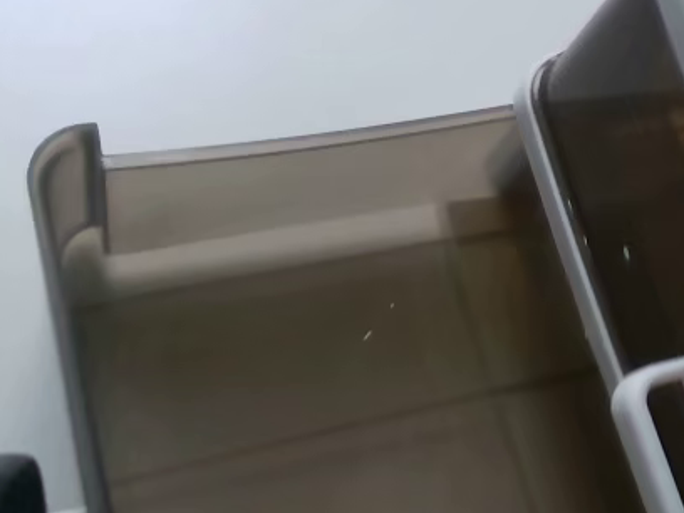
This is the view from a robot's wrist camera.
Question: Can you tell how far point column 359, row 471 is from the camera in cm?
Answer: 38.7

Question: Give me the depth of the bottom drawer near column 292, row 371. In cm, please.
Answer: 39.2

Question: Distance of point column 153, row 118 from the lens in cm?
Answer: 41.1

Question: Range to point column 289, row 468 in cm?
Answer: 38.3

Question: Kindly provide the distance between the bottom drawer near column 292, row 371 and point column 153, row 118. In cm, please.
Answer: 11.5

